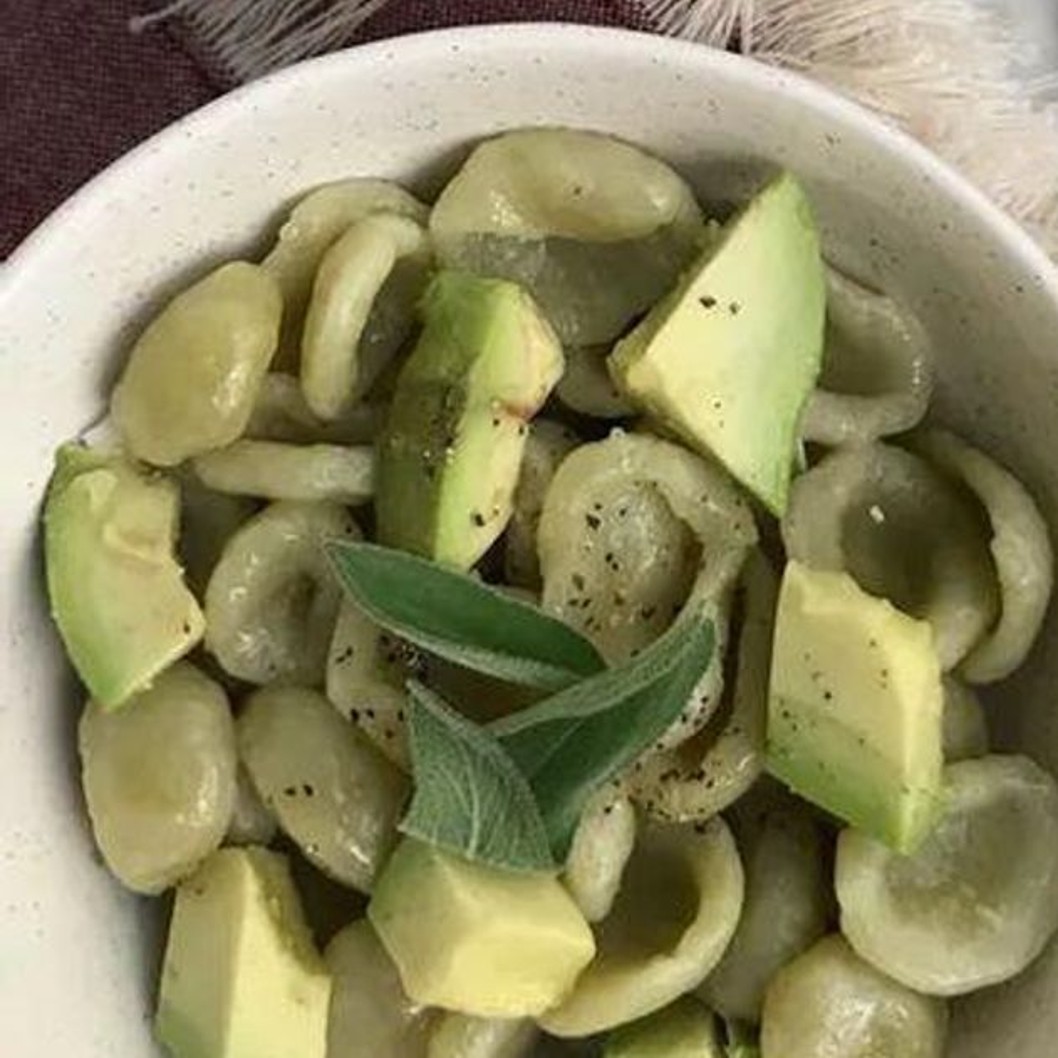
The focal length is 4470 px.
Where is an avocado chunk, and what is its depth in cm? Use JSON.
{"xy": [738, 344], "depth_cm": 50.5}
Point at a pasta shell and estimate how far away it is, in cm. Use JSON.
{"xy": [570, 225], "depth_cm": 52.6}
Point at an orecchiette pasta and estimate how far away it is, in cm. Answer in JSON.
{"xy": [641, 549], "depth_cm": 52.1}
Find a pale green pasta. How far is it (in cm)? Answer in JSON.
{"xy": [899, 540], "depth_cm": 53.3}
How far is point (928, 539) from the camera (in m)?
0.533
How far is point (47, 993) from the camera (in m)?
0.516
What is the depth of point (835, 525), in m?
0.525
